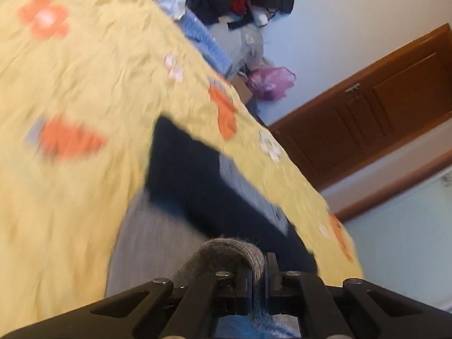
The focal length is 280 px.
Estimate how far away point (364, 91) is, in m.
2.268
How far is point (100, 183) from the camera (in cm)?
25.7
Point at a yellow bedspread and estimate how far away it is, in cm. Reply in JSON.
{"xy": [53, 83], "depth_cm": 24.2}
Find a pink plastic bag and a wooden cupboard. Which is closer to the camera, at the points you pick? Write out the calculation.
Pink plastic bag: pixel (270, 82), depth ≈ 198.2 cm
Wooden cupboard: pixel (381, 99), depth ≈ 230.0 cm
Compare the depths: 198.2 < 230.0
Closer to the camera: pink plastic bag
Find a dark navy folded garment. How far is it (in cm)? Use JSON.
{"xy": [186, 175], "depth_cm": 35.8}
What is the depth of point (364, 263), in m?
1.428
